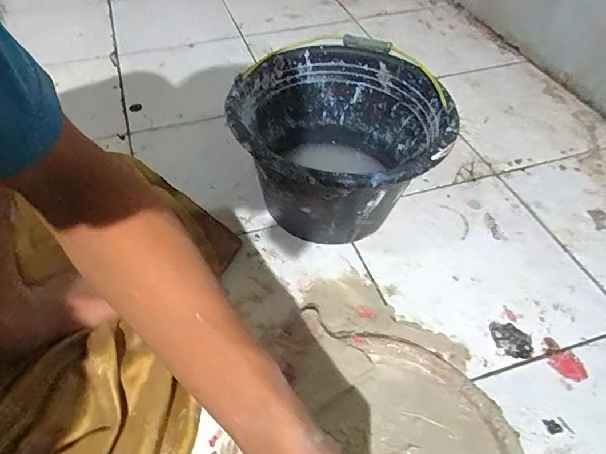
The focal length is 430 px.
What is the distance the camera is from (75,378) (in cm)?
46.6

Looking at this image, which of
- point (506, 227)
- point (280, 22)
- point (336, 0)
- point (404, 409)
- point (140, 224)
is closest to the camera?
point (140, 224)

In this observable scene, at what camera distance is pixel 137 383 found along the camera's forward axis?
0.486 metres

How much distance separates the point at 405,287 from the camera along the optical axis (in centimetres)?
61.2

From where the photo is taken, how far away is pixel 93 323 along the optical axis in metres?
0.528

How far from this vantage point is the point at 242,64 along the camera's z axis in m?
1.007

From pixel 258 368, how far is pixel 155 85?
841mm

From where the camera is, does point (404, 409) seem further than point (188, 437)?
Yes

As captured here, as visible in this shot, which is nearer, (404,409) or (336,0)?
(404,409)

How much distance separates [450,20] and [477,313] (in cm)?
88.3

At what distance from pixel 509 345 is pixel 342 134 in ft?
1.365

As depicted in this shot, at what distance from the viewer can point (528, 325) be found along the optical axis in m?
0.591

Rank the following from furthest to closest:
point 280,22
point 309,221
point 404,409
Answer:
point 280,22 > point 309,221 > point 404,409

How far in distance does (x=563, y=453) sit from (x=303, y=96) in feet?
1.945

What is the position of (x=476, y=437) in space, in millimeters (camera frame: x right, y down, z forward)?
(188, 231, 486)

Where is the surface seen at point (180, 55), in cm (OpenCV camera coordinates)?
(-29.7, -41.7, 101.9)

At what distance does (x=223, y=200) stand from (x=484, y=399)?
1.531 ft

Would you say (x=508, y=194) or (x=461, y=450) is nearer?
(x=461, y=450)

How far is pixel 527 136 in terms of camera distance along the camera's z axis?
2.745 feet

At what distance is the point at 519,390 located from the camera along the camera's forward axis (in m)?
0.533

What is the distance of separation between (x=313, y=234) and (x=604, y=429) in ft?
1.357

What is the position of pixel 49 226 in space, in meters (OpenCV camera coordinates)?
(-0.192, 0.000, 0.311)

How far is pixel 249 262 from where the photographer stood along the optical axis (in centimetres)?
64.1
